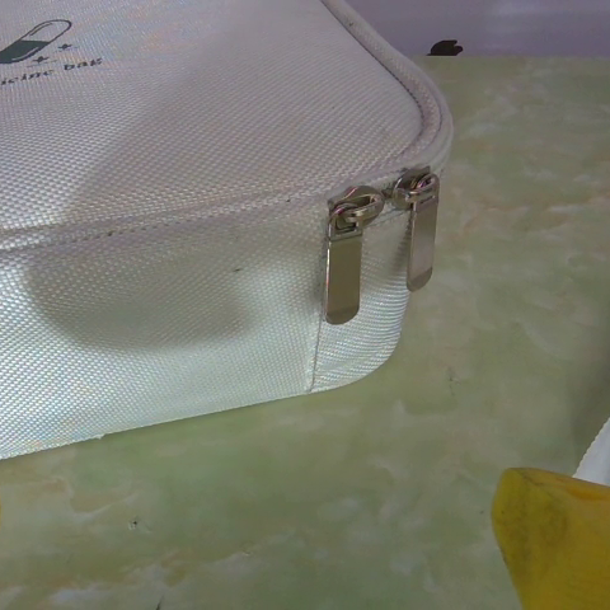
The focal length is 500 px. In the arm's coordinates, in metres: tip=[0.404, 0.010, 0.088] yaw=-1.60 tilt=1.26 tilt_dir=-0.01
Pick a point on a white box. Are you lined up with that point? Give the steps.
White box: at (85, 254)
Where the gripper would land if lowered vertically: (252, 574)
Offset right in the image: about -0.037 m
Offset up in the image: about 0.045 m
Image right, in the arm's axes = (cos(yaw), sin(yaw)) = (cos(-1.60), sin(-1.60)) = (-0.029, -1.000)
Image up, in the arm's axes = (-sin(yaw), cos(yaw)) = (1.000, -0.029)
Move = offset right * image right + offset up * image up = -0.037 * (-0.029, -1.000) + 0.045 * (1.000, -0.029) = (0.046, 0.036) m
Target = tip + move = (0.404, 0.010) + (0.046, 0.036) = (0.450, 0.046) m
Distance to move = sqrt(0.046^2 + 0.036^2) = 0.058 m
Lined up (within 0.02 m)? 0.058 >= 0.02, so no
